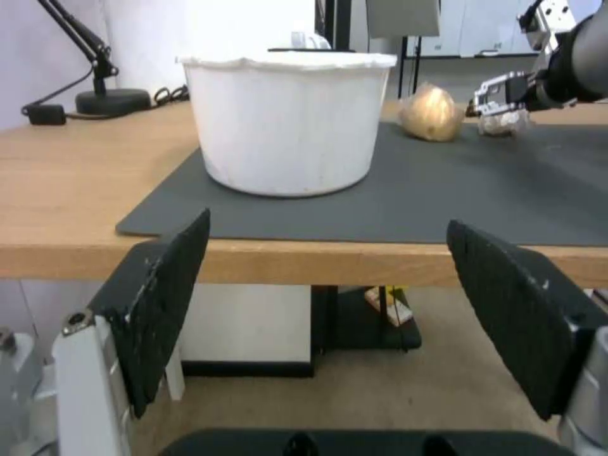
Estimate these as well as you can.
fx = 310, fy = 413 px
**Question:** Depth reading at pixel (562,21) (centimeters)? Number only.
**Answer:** 39.6

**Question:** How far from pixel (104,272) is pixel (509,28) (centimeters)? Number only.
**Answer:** 345.0

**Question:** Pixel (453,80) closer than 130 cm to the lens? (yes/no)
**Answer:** No

